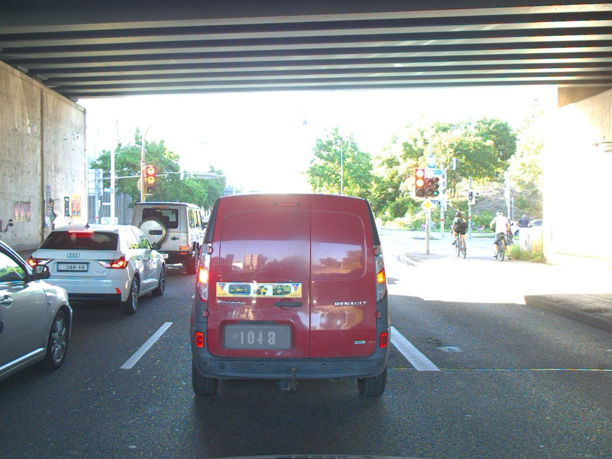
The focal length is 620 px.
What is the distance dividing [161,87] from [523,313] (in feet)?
39.8

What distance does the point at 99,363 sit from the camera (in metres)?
6.70

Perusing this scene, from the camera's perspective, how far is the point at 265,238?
508 centimetres

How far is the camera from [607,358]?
727 cm

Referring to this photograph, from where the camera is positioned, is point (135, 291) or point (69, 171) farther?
point (69, 171)

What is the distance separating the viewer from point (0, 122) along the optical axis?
1360cm

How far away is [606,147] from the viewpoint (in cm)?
1614

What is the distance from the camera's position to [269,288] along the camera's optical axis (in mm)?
5089

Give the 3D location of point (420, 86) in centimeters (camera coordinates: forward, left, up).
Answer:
(1858, -345, 410)

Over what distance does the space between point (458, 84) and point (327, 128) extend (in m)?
57.7

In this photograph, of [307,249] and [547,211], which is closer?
[307,249]

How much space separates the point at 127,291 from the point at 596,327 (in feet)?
23.9

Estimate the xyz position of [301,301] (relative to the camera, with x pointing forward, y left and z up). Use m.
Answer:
(5.04, 0.04, -0.56)

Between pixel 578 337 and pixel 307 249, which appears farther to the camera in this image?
pixel 578 337

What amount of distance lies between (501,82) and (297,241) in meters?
15.1

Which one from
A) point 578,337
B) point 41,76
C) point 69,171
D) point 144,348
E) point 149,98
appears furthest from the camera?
point 149,98

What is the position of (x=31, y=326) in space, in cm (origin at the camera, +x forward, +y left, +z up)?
(540, 242, -81)

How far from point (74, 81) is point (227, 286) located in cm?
1435

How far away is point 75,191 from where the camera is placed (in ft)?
61.6

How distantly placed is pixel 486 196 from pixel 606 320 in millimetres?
63134

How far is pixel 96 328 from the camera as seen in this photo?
8710 millimetres

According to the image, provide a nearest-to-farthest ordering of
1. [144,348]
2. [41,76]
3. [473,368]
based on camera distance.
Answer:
[473,368] → [144,348] → [41,76]

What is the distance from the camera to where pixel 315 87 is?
18895mm
